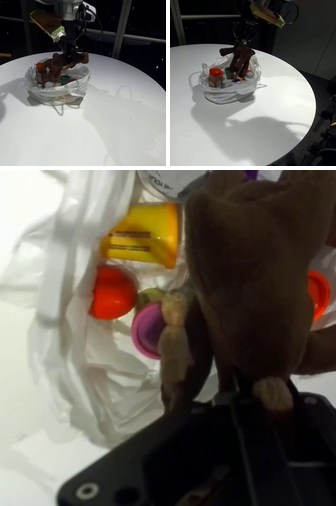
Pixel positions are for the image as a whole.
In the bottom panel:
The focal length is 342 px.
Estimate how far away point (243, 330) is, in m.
0.143
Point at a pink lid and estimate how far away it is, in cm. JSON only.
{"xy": [147, 330], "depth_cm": 26.7}
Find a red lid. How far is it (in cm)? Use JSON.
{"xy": [112, 293], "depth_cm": 25.5}
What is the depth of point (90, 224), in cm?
19.1
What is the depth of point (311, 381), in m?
0.424
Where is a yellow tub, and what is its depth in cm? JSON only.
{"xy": [141, 233], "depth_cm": 24.4}
